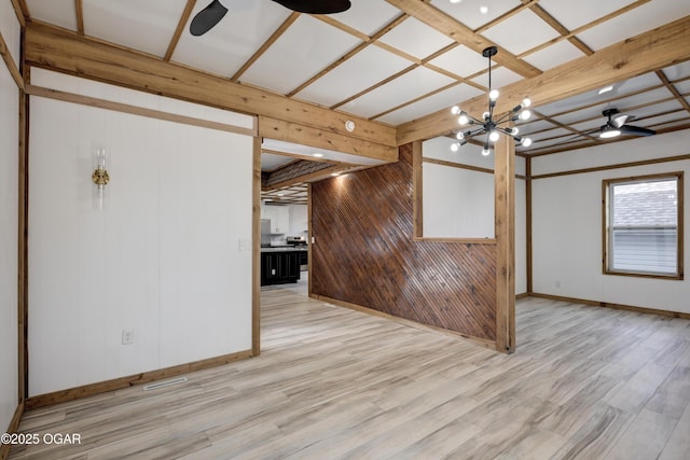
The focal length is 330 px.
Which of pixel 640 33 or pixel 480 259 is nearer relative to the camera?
pixel 640 33

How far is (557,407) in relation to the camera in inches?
99.2

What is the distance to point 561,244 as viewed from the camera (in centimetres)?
645

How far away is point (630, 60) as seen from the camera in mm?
2846

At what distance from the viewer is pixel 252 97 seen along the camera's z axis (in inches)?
144

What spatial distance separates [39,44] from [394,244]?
174 inches

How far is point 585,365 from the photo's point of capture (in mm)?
3316

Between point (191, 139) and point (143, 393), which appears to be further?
point (191, 139)

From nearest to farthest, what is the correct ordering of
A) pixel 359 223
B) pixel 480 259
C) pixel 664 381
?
pixel 664 381
pixel 480 259
pixel 359 223

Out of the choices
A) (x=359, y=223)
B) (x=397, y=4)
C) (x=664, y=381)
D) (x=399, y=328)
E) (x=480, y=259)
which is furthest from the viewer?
(x=359, y=223)

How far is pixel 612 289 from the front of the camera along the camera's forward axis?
5793 mm

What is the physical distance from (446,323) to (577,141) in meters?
4.28

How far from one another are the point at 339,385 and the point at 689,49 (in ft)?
12.8

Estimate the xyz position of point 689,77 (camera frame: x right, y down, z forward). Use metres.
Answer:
(3.59, -1.59, 3.42)

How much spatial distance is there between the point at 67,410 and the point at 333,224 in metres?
4.66

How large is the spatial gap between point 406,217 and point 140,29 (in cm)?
375

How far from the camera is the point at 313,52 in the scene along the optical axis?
2.98 metres

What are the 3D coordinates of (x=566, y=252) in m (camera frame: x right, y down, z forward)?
(4.29, 0.44, 6.37)

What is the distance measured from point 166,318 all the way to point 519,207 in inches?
261

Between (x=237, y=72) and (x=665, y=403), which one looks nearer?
(x=665, y=403)

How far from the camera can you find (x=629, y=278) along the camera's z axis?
18.4 feet

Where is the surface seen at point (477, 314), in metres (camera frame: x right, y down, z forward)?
(1.62, 1.03, 4.04)

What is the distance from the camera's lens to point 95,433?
221 centimetres
